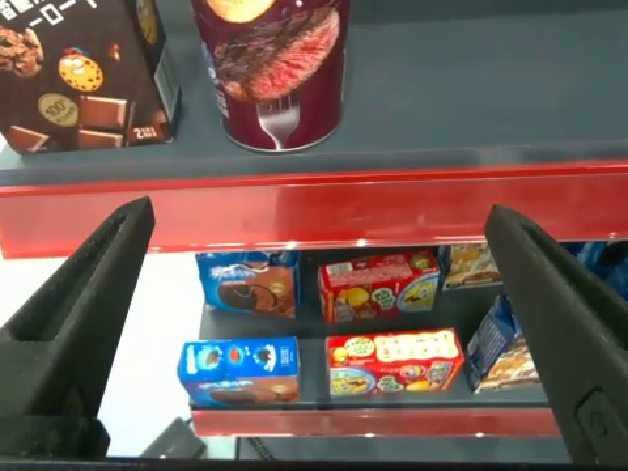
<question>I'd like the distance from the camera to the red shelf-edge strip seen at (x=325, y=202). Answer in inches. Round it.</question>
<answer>8 in</answer>
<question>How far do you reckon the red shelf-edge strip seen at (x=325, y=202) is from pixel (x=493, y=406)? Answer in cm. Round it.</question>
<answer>44 cm</answer>
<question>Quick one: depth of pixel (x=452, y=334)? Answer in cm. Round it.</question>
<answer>51 cm</answer>
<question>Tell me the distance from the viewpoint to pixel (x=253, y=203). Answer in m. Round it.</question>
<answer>0.21 m</answer>
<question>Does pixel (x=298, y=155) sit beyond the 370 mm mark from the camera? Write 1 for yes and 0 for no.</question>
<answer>0</answer>
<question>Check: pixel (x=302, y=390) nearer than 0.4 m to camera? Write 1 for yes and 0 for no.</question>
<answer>0</answer>
